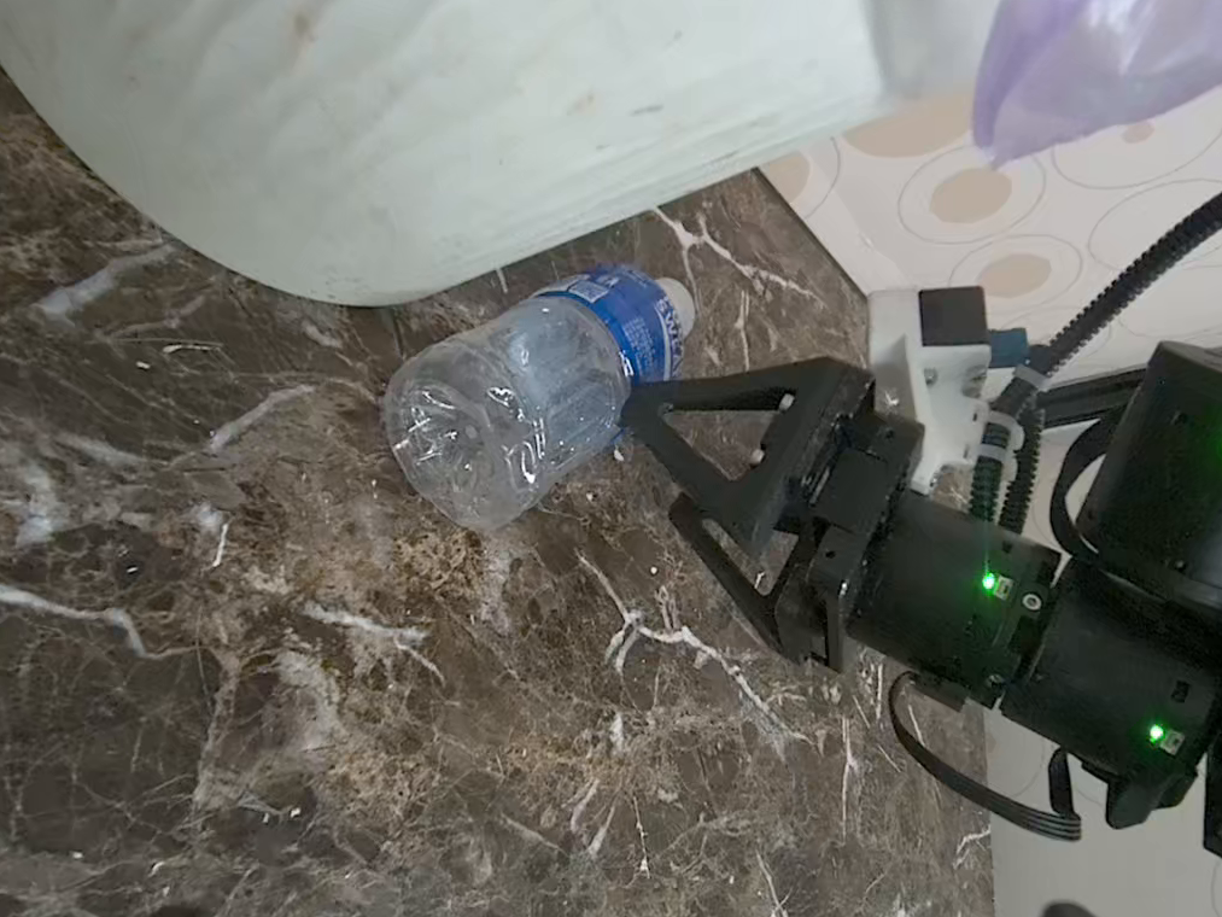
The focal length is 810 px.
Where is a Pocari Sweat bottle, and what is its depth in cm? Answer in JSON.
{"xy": [500, 404], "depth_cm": 26.2}
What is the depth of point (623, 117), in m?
0.176
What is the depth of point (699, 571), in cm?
43.5
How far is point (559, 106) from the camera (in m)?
0.173
